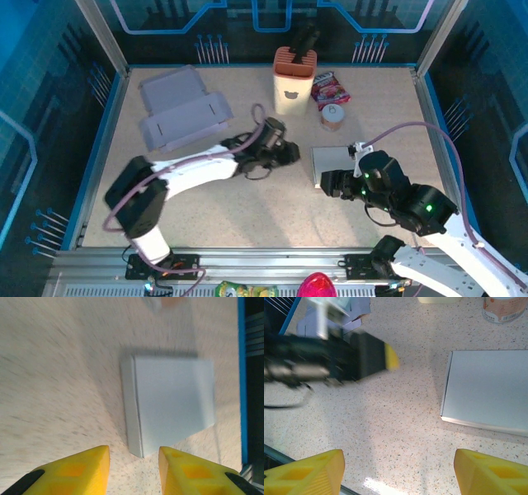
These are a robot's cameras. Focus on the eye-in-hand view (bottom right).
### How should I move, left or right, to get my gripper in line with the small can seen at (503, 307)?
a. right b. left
a

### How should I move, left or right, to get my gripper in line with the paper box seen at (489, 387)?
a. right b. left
a

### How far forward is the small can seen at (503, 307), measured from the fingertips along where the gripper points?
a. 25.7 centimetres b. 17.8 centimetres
a

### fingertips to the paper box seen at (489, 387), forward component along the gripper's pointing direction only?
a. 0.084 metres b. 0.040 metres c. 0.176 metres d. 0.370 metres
c

